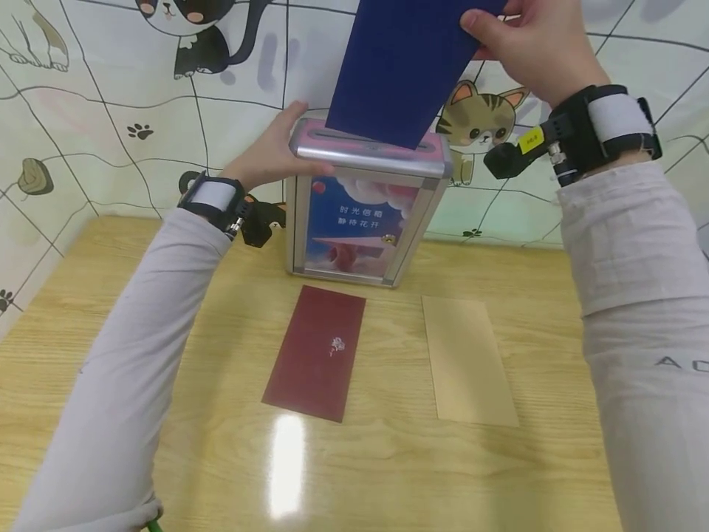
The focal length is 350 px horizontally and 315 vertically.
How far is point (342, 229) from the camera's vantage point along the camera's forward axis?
500mm

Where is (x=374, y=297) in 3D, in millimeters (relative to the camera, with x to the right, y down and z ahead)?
(32, 59, 595)

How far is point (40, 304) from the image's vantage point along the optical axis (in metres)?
0.485

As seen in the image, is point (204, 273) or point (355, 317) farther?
point (355, 317)

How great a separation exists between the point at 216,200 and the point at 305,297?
287 mm

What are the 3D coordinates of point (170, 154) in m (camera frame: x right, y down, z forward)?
(-0.276, -0.186, 0.503)

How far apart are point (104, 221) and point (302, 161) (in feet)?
1.592

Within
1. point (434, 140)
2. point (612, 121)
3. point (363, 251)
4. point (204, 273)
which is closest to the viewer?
point (612, 121)

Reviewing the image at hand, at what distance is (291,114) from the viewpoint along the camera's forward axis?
39.9cm

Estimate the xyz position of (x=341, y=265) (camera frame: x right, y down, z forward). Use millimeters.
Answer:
(-22, -2, 568)

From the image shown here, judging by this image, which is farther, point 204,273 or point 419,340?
point 419,340

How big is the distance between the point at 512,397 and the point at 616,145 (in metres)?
0.396

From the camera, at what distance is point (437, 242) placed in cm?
72.6

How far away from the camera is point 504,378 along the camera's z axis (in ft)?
1.748

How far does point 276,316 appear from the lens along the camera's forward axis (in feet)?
1.773

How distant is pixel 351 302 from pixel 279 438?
245mm

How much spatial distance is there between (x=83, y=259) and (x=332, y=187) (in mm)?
457

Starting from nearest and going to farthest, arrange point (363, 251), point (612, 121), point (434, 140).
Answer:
point (612, 121) → point (434, 140) → point (363, 251)

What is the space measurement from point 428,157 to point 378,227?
120 millimetres

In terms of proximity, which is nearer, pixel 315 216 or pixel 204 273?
pixel 204 273

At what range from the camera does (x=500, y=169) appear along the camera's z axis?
1.039 feet

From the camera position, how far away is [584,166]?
269 mm

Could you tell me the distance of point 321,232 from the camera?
508 mm
